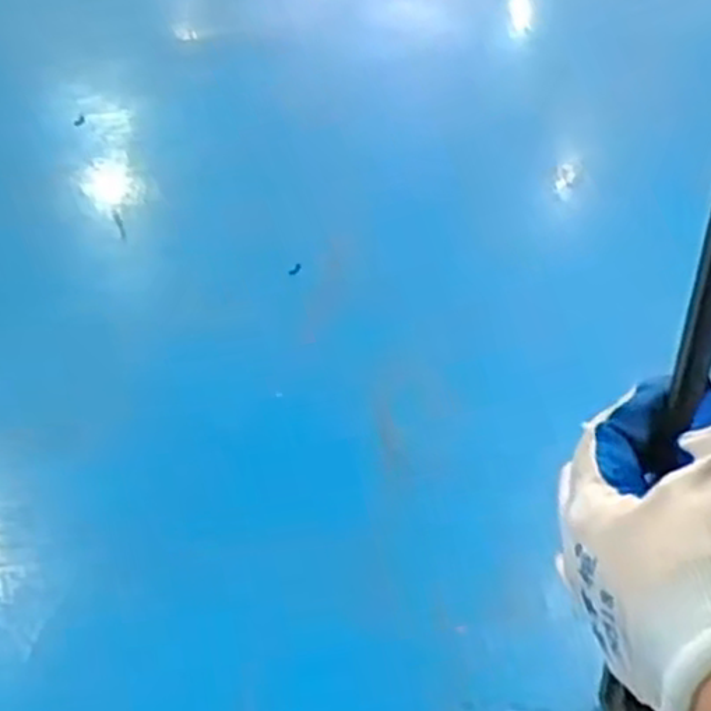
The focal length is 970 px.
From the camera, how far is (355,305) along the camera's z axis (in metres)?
1.759

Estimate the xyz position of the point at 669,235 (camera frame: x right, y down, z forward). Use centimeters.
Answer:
(68.8, -26.4, 212.2)

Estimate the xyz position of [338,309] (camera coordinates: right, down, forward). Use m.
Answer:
(-0.031, -0.084, 1.748)

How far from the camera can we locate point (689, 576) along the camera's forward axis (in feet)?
1.034

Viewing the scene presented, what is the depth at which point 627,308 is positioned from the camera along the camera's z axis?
7.152 ft

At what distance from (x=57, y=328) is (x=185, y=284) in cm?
24.3

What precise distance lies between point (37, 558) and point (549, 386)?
5.258ft

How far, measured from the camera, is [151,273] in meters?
1.744

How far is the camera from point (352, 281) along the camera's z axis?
174.3 cm

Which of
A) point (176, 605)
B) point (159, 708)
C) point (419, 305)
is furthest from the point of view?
point (419, 305)

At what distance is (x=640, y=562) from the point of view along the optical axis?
33.3cm

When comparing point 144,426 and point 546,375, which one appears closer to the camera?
point 144,426

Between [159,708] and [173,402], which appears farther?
[173,402]

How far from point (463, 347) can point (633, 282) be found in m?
0.474

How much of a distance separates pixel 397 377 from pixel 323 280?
28.4 cm

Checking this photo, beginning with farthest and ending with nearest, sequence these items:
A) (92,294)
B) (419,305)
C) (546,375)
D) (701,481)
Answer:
(546,375), (419,305), (92,294), (701,481)

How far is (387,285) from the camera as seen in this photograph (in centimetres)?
178.4

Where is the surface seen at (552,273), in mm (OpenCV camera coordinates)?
(410, -173, 2020)

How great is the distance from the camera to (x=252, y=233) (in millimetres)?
1664

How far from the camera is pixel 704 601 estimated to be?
308 millimetres

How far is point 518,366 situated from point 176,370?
71.5 cm

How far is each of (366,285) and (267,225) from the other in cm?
22.4

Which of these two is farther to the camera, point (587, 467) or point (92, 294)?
point (92, 294)
